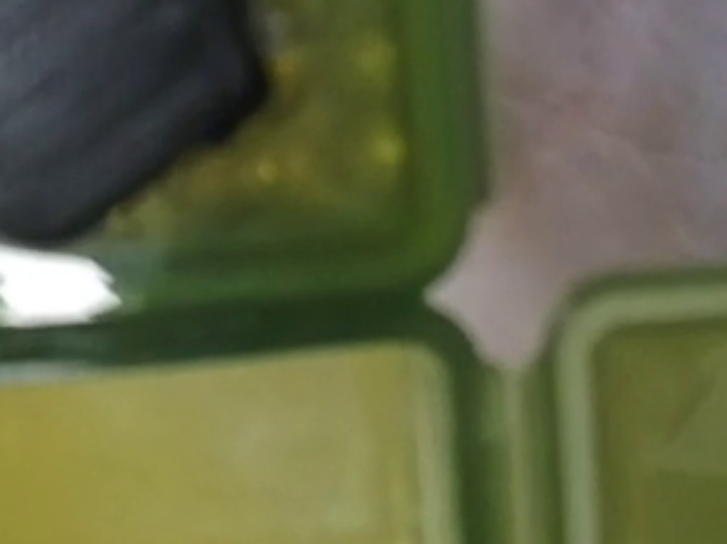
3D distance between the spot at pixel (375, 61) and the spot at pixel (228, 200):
1.1 centimeters.
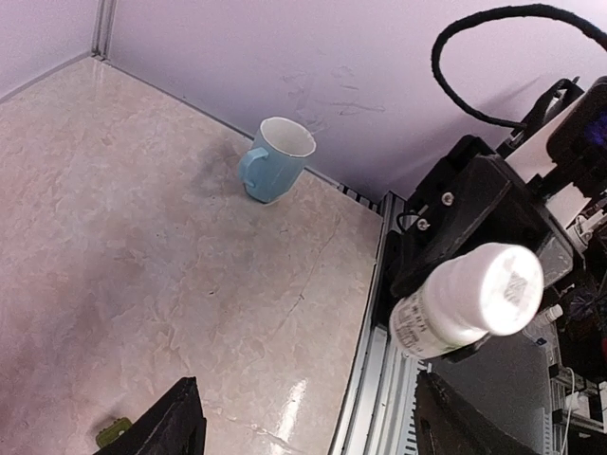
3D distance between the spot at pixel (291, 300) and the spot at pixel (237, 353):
10.4 centimeters.
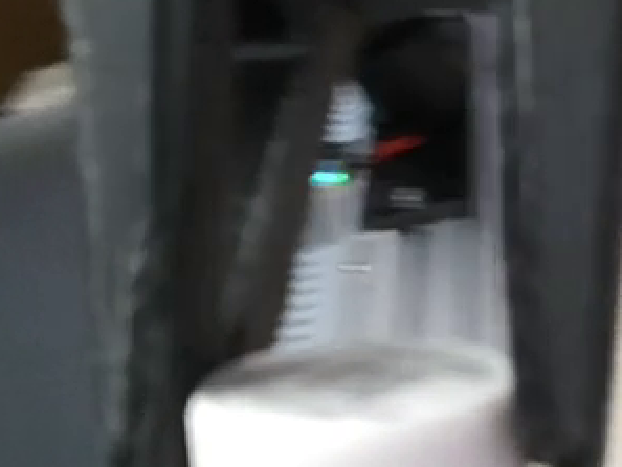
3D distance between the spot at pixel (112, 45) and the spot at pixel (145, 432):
3.0 centimeters.
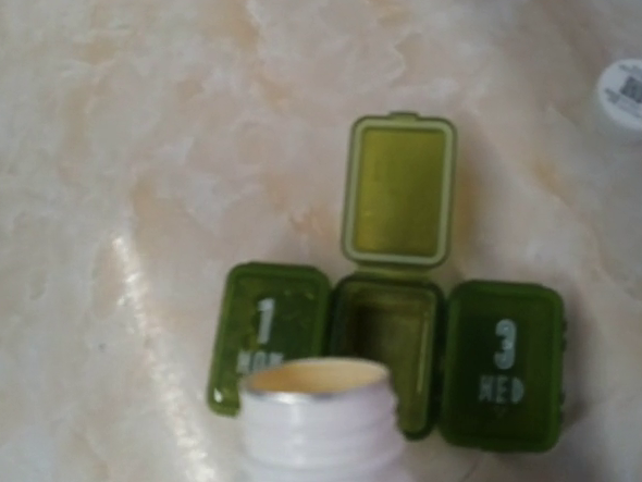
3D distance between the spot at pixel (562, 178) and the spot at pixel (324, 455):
12.8 centimeters.
